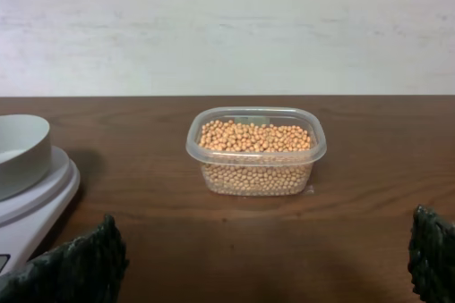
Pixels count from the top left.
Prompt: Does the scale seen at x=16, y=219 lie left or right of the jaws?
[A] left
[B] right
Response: A

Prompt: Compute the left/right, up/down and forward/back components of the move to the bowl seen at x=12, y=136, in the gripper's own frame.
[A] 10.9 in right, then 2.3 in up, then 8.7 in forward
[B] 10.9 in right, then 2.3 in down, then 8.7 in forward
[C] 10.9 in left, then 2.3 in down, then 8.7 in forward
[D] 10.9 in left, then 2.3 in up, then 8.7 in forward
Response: C

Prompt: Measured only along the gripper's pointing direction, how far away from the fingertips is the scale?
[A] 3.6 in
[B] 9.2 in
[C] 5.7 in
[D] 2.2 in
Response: C

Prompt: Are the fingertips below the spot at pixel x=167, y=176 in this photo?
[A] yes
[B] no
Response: A

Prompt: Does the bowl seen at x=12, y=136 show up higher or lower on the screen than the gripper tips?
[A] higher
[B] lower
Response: A

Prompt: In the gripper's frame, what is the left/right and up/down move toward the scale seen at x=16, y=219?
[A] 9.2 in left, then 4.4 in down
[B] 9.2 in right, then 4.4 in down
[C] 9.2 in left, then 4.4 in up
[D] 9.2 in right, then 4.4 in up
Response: A

